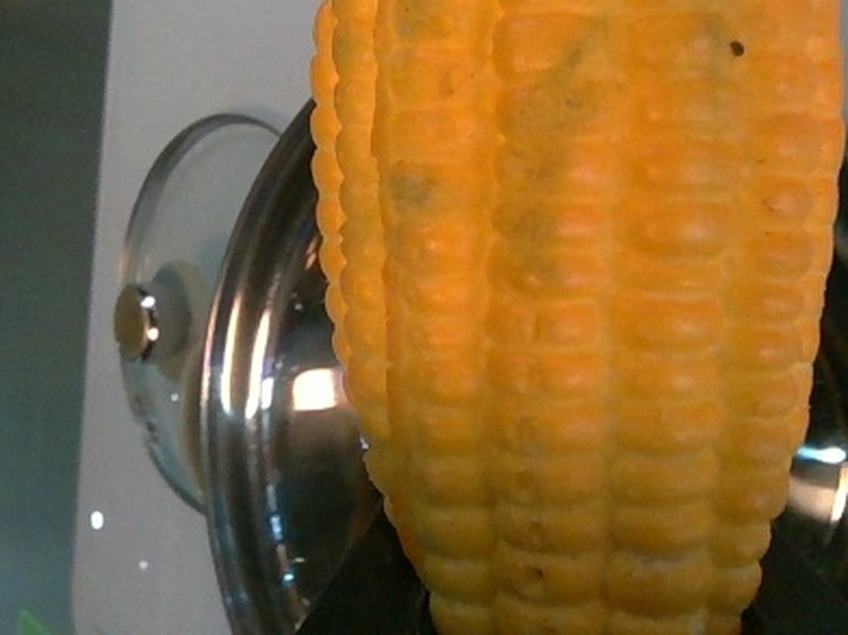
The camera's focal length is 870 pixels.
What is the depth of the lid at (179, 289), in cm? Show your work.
Physical size ≈ 21.3 cm
Edge pixels: (147, 446), (216, 115)
Size in pixels = √((216 - 147)² + (446 - 115)²) = 338 px
Distance from the camera = focal length × physical size / size in pixels = 870 × 21.3 / 338 = 54.8 cm
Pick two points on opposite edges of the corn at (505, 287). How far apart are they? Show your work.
Physical size ≈ 4.2 cm
Edge pixels: (330, 287), (823, 287)
Size in pixels = 823 - 330 = 493 px
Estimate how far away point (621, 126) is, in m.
0.064
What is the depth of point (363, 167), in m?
0.073
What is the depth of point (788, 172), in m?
0.066
